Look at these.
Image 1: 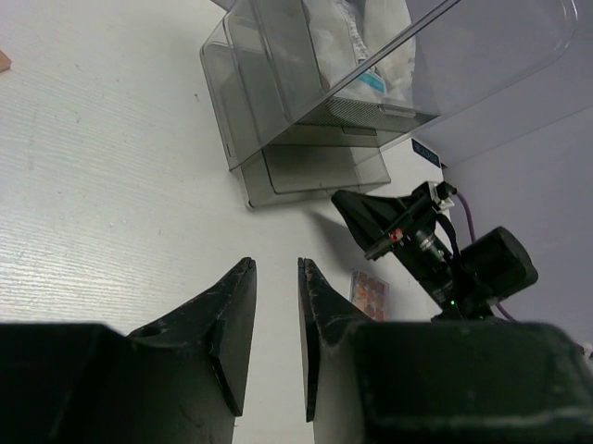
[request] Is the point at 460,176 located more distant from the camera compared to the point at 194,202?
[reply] yes
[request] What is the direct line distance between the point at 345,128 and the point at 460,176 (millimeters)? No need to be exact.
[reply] 544 millimetres
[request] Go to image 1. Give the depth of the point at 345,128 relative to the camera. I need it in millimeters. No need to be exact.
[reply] 422 millimetres
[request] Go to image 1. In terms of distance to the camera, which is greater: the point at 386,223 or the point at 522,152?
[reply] the point at 522,152
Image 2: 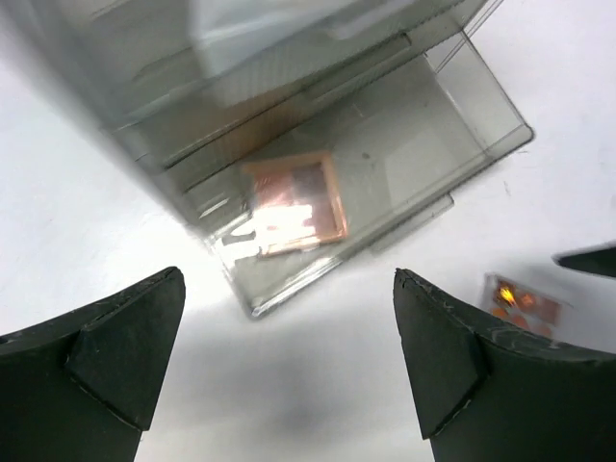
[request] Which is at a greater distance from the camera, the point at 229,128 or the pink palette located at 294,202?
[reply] the pink palette located at 294,202
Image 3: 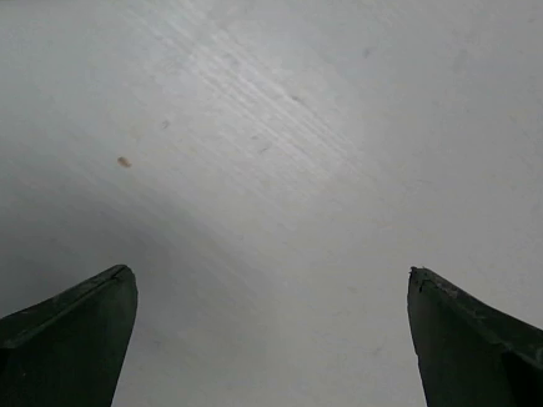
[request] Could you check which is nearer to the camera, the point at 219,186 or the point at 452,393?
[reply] the point at 452,393
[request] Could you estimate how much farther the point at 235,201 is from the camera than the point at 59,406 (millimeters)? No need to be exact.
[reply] 183 millimetres
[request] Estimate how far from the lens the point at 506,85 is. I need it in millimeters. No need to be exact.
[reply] 320 millimetres
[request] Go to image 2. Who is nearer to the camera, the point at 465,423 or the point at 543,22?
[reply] the point at 465,423
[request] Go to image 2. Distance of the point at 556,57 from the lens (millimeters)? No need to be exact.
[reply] 349 millimetres
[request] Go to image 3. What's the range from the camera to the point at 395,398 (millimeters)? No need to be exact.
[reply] 332 millimetres
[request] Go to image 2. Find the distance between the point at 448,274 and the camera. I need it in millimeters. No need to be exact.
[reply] 303 millimetres
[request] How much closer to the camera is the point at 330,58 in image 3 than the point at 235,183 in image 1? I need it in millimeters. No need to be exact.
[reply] 145 millimetres
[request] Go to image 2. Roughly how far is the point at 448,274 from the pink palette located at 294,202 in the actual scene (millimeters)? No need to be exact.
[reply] 136 millimetres
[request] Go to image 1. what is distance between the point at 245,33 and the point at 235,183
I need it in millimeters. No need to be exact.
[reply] 163 millimetres
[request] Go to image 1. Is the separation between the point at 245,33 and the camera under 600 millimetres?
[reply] yes
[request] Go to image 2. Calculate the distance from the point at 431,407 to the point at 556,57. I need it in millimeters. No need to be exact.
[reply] 383 millimetres
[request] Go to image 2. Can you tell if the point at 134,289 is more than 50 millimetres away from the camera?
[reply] yes
